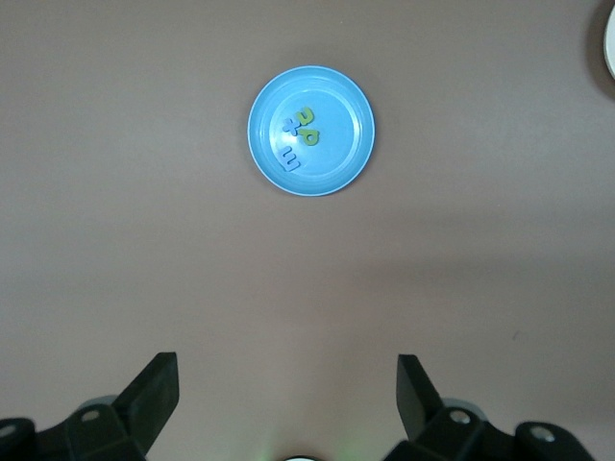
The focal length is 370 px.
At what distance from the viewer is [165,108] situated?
610 mm

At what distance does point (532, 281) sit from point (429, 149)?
11.45 inches

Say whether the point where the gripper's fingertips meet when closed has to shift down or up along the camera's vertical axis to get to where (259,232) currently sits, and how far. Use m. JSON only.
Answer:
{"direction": "up", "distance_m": 0.065}

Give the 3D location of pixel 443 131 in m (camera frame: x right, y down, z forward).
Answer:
(0.215, -0.167, 0.599)

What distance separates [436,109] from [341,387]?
50.8cm

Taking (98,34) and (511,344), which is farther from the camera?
(511,344)

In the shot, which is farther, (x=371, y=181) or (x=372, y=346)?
(x=372, y=346)

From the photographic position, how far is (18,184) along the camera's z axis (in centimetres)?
64.1

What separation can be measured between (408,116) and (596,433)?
66.3cm

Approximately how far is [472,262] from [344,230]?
0.225 meters

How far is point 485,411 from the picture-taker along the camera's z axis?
674 mm

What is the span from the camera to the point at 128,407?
0.114 metres

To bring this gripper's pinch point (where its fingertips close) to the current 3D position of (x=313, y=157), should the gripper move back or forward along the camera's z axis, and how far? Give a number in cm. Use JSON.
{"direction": "forward", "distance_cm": 44.6}

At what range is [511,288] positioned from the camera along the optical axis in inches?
25.06

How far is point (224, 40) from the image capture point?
59.0 cm

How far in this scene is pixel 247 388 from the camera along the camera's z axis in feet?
2.253

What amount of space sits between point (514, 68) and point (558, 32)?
0.266 ft

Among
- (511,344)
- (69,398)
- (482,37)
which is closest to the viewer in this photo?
(482,37)

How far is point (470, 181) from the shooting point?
2.001 feet

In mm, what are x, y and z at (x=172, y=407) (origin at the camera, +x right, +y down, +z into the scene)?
(-54, 68, 144)

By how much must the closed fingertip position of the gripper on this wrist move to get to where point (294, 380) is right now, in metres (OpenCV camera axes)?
(-0.019, 0.206, 0.516)

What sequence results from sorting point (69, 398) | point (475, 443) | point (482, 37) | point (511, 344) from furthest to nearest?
point (69, 398) > point (511, 344) > point (482, 37) > point (475, 443)

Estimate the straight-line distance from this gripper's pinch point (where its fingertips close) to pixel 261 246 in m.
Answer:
0.485

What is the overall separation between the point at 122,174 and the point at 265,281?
0.306 metres

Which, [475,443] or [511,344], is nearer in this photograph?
[475,443]

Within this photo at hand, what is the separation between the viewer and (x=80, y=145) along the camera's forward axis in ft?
2.054

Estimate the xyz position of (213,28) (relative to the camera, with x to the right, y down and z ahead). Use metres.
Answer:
(-0.154, -0.328, 0.588)
